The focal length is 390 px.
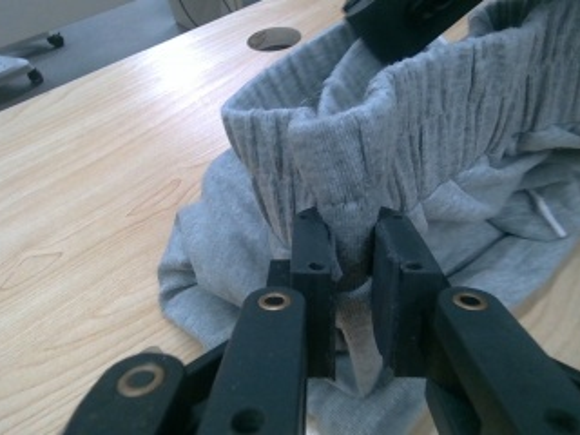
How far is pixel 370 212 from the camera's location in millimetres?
98

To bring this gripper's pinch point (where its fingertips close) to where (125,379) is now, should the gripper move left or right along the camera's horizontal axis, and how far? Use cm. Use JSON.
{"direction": "left", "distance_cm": 3.8}

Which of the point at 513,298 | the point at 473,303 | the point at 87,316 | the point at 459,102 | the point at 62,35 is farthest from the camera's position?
the point at 62,35

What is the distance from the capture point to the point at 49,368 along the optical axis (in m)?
0.169

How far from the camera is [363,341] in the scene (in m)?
0.101

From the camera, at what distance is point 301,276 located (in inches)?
2.96

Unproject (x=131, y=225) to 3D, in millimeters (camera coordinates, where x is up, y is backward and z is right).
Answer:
(-4, -220, -87)

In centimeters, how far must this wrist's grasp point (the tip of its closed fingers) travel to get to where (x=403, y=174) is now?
2.7

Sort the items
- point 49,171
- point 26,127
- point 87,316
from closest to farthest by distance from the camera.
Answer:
1. point 87,316
2. point 49,171
3. point 26,127

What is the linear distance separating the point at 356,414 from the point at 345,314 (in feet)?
0.163

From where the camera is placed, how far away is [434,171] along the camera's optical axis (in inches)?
4.79

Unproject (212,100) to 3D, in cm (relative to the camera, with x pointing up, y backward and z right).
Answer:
(8.7, -29.7, -5.7)

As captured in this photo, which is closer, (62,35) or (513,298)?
(513,298)

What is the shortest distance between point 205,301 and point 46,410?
2.85 inches

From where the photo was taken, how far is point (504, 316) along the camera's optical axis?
64 millimetres

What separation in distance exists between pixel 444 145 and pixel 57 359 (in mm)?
177

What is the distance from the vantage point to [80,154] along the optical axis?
0.270 m

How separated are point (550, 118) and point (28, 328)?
0.774 ft

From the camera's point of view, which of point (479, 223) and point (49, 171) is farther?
point (49, 171)

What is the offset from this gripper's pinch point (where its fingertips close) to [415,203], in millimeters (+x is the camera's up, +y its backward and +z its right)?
(12, -11, 26)

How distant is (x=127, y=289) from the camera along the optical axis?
191mm

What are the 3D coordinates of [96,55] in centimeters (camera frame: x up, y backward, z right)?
(71.7, -176.6, -85.0)

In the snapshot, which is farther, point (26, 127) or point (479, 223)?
point (26, 127)

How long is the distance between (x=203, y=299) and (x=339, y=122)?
0.116 m

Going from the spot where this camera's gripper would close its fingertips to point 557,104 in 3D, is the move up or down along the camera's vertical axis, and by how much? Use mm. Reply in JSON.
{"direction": "up", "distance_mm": 49}

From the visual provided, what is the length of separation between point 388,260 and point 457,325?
0.023 m

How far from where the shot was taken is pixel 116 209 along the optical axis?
9.04 inches
